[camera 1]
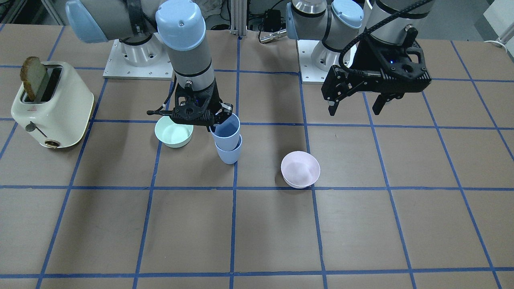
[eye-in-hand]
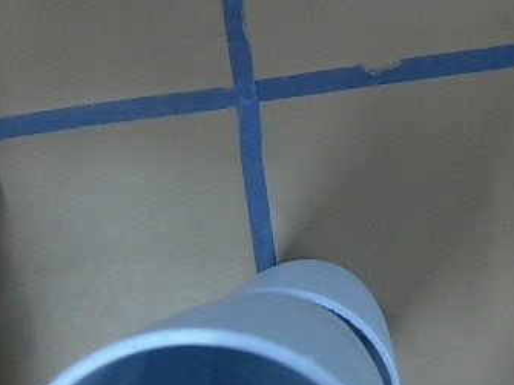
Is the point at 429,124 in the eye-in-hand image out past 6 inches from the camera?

yep

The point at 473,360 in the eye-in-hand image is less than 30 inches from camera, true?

yep

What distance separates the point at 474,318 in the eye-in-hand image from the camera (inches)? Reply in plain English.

The point at 474,318 in the eye-in-hand image lies at roughly 12.4 inches from the camera.

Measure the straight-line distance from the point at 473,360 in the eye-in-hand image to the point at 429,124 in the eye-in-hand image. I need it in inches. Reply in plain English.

The distance of the point at 473,360 in the eye-in-hand image from the point at 429,124 in the eye-in-hand image is about 4.3 inches.

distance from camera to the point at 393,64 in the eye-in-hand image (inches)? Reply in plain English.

The point at 393,64 in the eye-in-hand image lies at roughly 12.2 inches from the camera.

